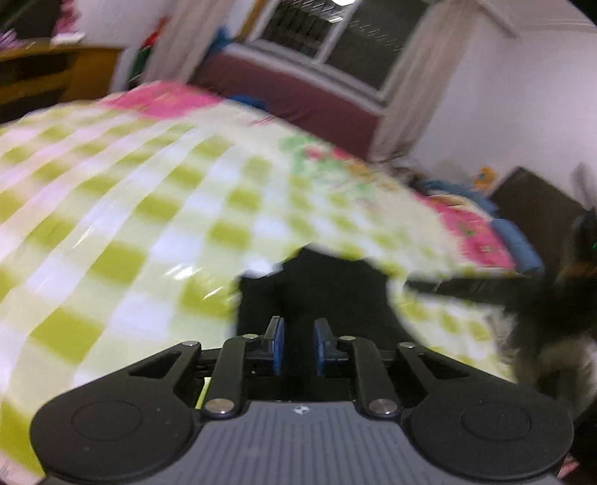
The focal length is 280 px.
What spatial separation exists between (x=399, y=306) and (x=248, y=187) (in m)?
0.333

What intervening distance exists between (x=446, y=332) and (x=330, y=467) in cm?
49.5

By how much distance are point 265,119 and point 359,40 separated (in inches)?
63.33

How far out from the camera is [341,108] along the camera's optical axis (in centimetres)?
195.7

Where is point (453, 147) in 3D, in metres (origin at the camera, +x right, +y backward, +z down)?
(1.401, -2.116, -1.017)

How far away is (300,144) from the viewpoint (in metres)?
1.038

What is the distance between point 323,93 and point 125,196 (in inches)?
80.28

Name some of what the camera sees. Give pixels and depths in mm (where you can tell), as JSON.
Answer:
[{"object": "black pants", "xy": [317, 291]}, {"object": "checked bed cover", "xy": [112, 209], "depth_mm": 295}]

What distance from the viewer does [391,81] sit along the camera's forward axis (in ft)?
6.417

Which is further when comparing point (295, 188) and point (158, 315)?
point (295, 188)

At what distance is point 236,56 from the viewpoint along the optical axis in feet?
5.666

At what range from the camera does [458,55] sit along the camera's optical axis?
1619 mm

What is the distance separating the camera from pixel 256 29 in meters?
1.753

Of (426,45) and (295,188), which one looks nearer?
(295,188)

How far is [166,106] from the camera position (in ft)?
2.437

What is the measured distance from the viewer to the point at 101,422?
43 mm

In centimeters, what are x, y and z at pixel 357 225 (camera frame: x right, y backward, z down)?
(13.3, -63.1, -7.8)

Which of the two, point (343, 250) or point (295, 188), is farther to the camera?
point (295, 188)
